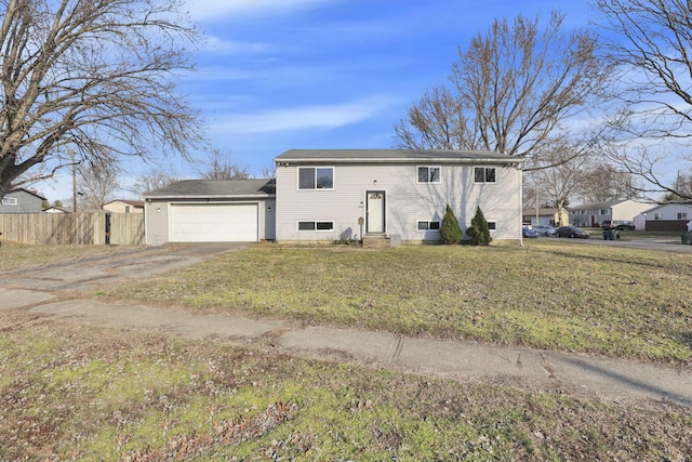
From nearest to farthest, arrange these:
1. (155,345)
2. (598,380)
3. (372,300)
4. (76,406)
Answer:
(76,406) < (598,380) < (155,345) < (372,300)

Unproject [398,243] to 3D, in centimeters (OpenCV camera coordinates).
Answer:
(229, 57, 1593)

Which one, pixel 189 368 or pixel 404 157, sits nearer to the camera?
pixel 189 368

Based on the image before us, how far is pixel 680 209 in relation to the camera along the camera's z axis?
159 feet

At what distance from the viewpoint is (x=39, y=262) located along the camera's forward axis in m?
11.5

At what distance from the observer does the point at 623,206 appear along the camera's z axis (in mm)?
59688

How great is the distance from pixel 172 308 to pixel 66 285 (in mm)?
3817

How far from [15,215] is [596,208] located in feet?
246

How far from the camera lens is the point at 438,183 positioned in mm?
17219

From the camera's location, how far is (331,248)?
50.0 ft

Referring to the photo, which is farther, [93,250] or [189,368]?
[93,250]

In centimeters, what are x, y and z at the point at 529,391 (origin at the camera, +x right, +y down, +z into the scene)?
(159, 139, 315)

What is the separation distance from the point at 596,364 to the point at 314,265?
7.36m

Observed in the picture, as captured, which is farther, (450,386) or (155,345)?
(155,345)

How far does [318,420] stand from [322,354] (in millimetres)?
1260

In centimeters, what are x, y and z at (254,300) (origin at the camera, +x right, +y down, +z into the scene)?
(-156, 118, 620)

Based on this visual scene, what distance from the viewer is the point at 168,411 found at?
282 centimetres

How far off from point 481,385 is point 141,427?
2760mm

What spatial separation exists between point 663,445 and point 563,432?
600 mm

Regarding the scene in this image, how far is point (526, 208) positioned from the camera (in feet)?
254

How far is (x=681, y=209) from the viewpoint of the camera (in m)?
48.3

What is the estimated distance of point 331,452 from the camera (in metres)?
2.33

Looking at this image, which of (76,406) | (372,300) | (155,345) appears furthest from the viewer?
(372,300)
